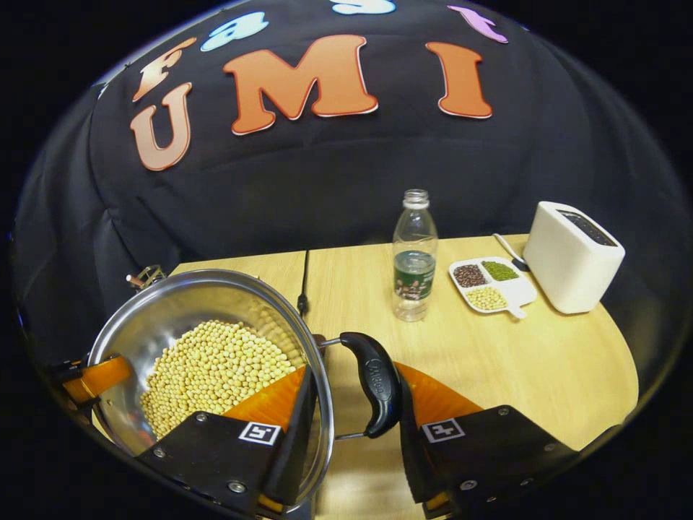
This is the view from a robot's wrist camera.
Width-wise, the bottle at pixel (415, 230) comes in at 53 millimeters.
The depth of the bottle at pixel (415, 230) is 250 millimeters.
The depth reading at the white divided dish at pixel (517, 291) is 335 millimeters.
